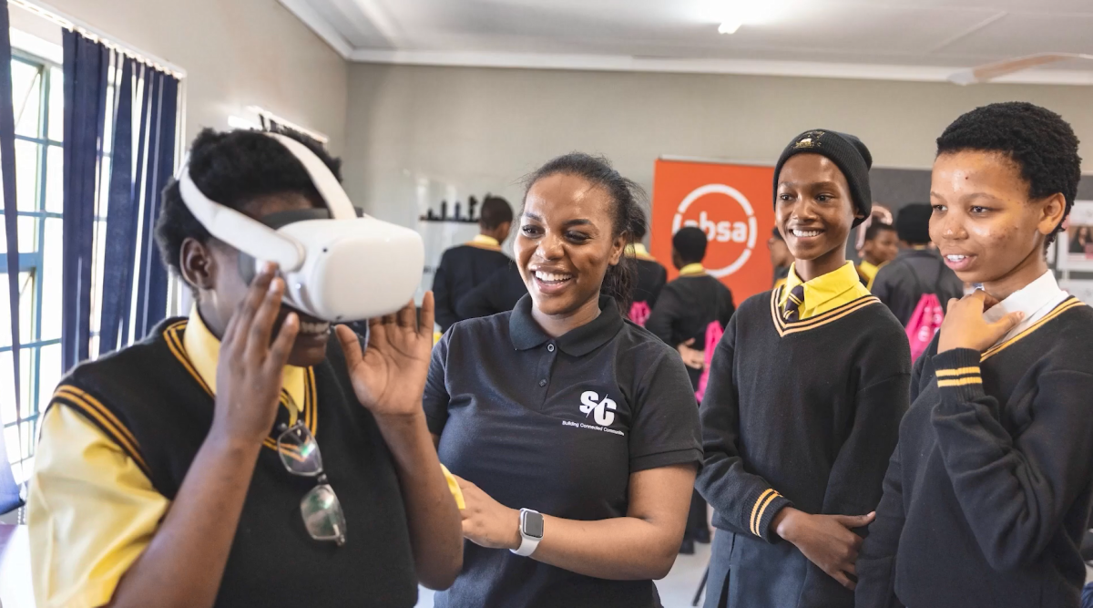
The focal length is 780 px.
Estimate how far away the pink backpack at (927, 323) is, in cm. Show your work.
Opposite edges: (940, 302), (911, 359)
True span ≈ 30.1 cm
Span in the image = √((940 - 911)² + (359 - 302)²) = 64 px
Depth = focal length × true span / span in the image = 780 × 30.1 / 64 = 366.8 cm
